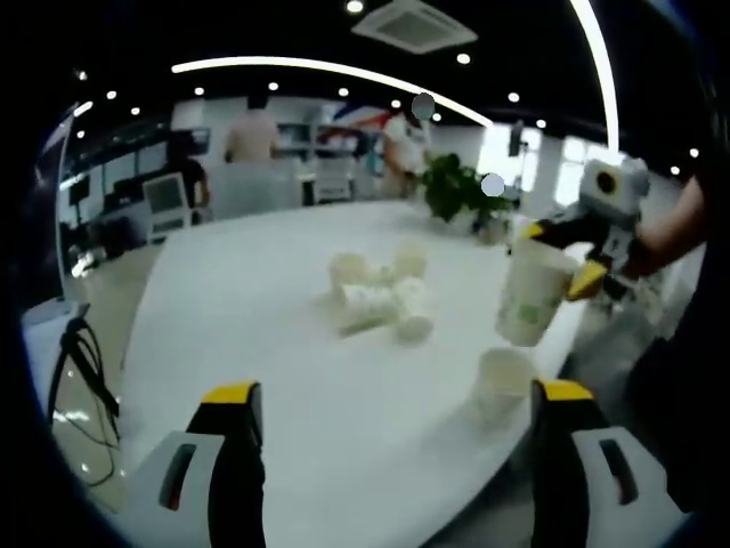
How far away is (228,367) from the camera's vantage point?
0.272 metres

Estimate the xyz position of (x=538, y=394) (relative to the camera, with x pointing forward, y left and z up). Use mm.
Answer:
(79, -62, -47)

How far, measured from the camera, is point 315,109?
409.9 centimetres

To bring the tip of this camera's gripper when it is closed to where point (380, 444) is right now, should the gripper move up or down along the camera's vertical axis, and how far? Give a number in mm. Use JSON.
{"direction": "down", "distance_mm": 125}

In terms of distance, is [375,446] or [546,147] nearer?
[375,446]

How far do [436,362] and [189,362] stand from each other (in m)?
0.376

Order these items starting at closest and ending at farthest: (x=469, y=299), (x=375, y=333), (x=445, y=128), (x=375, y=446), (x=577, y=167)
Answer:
(x=375, y=446)
(x=375, y=333)
(x=469, y=299)
(x=577, y=167)
(x=445, y=128)

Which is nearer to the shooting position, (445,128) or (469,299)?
(469,299)

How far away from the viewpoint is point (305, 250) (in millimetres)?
657

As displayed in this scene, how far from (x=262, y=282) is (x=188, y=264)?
301mm

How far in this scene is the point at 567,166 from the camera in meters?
3.692

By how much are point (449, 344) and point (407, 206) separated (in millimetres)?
1168

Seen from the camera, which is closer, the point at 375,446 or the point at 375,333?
the point at 375,446

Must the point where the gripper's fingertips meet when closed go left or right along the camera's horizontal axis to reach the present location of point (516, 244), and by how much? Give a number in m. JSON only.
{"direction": "right", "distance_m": 0.111}

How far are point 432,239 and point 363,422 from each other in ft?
2.345

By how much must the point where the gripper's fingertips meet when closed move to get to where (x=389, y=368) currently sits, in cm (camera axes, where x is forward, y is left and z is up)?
(19.7, -0.2, -7.0)

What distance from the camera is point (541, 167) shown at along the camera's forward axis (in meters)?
4.133

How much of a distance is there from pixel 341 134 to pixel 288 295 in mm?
5446

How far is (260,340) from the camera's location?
1.084 ft

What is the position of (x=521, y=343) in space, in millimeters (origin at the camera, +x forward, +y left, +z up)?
(191, -119, -56)

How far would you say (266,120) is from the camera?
70.37 inches

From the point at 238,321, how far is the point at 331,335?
0.560ft

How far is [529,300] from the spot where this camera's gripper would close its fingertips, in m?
0.129

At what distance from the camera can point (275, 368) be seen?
29.1 cm

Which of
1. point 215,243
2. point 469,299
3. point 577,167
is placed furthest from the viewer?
point 577,167

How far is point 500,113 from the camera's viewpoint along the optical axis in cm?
411.2

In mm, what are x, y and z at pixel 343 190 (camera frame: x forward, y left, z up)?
(2925, 586, 1157)
